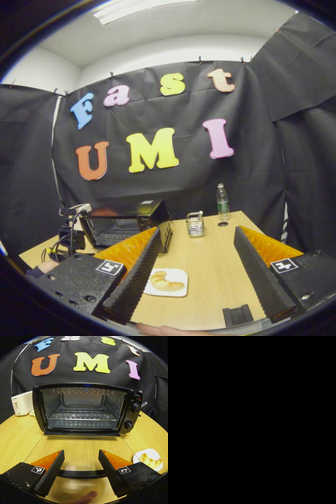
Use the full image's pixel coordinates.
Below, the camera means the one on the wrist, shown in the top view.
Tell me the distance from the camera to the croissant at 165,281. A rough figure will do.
30 cm
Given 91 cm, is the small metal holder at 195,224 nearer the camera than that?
Yep
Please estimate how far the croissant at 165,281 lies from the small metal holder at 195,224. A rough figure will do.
35 cm
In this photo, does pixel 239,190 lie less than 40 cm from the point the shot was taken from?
Nope
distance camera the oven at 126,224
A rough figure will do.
69 cm
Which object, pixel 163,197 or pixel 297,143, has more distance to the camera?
Pixel 163,197
